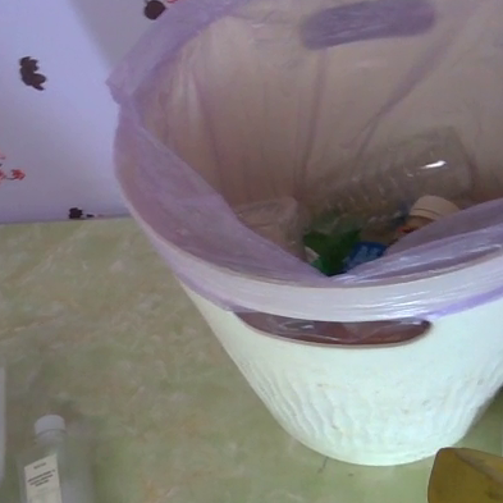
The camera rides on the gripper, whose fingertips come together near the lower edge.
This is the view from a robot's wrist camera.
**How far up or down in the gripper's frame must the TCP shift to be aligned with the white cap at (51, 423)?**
down: 26.8 cm

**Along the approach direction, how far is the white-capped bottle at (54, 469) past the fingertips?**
approx. 27.0 cm

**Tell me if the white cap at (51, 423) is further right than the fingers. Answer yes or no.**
no

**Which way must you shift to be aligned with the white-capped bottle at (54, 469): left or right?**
left

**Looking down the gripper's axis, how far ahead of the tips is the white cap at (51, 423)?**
approx. 33.1 cm

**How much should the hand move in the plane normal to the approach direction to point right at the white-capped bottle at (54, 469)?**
left: 11.8 cm, down: 27.0 cm

